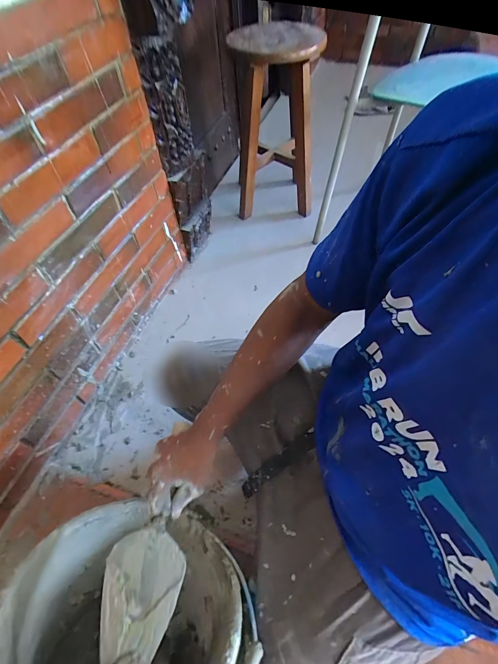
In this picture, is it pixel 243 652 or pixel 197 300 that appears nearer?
pixel 243 652

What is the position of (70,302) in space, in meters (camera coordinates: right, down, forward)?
(-0.363, -0.060, 0.680)

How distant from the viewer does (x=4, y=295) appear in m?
0.546

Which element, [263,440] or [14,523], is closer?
[263,440]

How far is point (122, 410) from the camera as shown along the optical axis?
0.828 m

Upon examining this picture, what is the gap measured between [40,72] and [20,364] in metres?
0.478

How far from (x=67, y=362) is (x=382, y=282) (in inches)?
26.40

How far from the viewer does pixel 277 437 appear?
1.706 feet

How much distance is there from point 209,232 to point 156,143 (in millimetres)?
370

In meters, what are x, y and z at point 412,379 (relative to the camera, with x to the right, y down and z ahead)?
(0.126, 0.036, 0.257)

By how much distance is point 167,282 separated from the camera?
100.1cm

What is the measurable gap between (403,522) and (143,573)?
30.5 centimetres

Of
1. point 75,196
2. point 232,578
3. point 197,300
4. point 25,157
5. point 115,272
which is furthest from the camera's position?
point 197,300

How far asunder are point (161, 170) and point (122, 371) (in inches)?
20.70

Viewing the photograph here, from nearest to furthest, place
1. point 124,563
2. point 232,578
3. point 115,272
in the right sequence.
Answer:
point 124,563
point 232,578
point 115,272

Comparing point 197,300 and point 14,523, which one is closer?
point 14,523

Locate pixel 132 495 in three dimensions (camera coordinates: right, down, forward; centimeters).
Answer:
(-24.9, 34.7, 70.9)

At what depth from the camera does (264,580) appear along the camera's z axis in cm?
47.1

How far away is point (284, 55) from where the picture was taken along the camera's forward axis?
81.7 centimetres

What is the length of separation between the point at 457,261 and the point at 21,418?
0.752m

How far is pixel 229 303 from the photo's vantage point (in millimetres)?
1009

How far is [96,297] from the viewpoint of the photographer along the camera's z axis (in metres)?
0.743

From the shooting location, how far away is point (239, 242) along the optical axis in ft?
3.722
